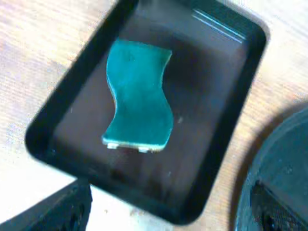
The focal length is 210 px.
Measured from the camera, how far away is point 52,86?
257mm

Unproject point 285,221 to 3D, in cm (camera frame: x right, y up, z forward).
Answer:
(4.5, -3.6, 6.6)

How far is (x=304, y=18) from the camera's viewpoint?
32.9 cm

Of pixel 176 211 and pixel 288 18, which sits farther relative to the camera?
pixel 288 18

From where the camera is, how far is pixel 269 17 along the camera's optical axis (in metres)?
0.320

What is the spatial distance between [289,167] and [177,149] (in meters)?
0.155

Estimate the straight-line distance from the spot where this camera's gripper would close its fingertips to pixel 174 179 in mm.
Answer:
158

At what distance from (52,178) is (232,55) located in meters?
0.279

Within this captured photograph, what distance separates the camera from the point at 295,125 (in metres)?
0.273

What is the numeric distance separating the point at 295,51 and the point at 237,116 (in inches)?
7.15

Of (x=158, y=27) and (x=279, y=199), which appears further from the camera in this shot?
(x=158, y=27)

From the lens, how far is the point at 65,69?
26.3 cm

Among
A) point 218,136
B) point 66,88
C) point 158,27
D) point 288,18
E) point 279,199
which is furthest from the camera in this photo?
point 288,18

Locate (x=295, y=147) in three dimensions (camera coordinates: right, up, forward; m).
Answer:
(0.198, -0.044, 0.272)

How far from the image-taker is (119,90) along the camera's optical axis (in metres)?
0.233

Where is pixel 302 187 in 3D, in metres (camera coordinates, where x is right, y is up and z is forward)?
(0.200, -0.097, 0.262)

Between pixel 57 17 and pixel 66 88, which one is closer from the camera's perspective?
pixel 66 88

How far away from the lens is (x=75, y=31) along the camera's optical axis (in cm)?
27.6

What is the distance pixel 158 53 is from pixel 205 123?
0.105m

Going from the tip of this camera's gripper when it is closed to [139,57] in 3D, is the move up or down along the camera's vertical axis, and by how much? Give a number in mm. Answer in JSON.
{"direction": "up", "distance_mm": 100}

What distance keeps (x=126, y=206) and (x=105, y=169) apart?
4.7 centimetres

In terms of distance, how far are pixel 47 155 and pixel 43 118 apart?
0.038 metres

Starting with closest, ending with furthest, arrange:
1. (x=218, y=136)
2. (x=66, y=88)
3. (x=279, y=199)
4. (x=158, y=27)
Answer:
(x=279, y=199) → (x=66, y=88) → (x=218, y=136) → (x=158, y=27)

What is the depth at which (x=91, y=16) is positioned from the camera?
0.930 feet

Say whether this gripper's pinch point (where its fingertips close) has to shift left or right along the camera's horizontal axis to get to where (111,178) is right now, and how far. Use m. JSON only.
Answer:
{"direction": "left", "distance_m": 0.054}

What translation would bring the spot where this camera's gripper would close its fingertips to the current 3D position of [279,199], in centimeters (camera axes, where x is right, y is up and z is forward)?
(3.8, 0.4, -2.4)

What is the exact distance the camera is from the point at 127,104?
230 millimetres
